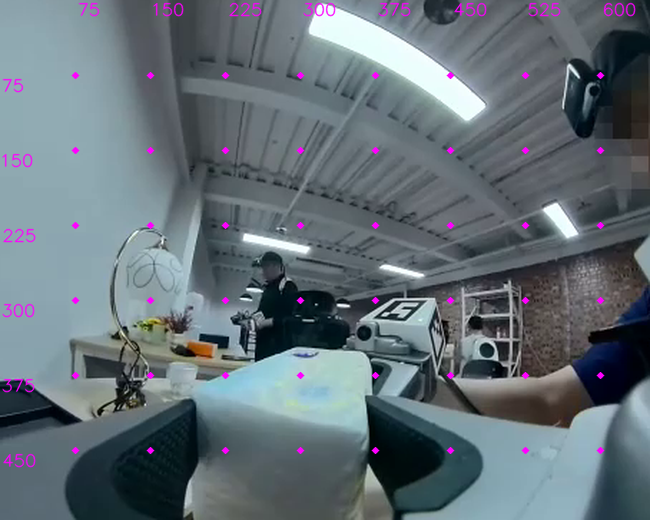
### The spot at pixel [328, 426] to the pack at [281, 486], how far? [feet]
Approximately 0.1 feet.

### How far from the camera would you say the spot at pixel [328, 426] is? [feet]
Looks like 0.2 feet.

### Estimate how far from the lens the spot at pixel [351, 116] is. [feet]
The spot at pixel [351, 116] sits about 5.7 feet away.

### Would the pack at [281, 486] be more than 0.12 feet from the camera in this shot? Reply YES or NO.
YES

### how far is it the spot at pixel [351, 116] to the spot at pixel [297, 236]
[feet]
It's about 8.8 feet.

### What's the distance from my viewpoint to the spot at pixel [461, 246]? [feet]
About 13.5 feet from the camera.

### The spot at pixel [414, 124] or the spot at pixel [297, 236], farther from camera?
The spot at pixel [297, 236] is more distant.

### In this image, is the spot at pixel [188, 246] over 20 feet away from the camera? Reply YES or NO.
NO

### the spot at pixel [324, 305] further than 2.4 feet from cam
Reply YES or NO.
YES

